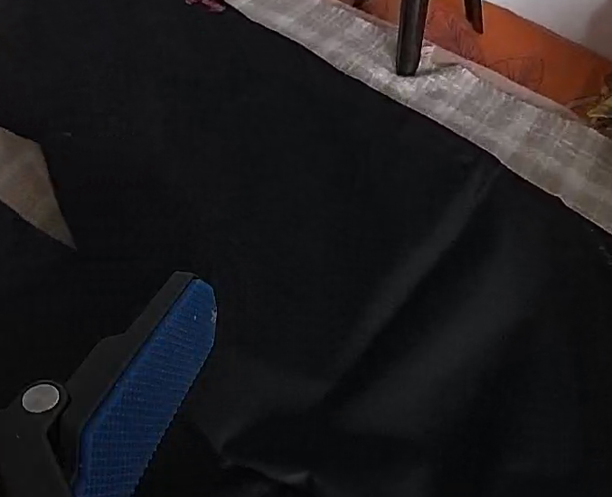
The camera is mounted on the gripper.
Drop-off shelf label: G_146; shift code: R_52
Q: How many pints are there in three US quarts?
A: There are six pints in three US quarts.
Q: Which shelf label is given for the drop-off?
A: The drop-off shelf label is G_146.
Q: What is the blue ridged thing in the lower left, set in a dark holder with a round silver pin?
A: It looks like a gripper finger with a blue textured pad.
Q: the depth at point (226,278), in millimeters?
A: about 277 millimeters
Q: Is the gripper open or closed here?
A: Only one finger is clearly in view, so I can't tell whether the gripper is open or closed.
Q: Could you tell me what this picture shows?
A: A gripper finger reaches over a large piece of dark, creased material, with a pale, shiny covering, dark legs and an orange patterned surface behind it.
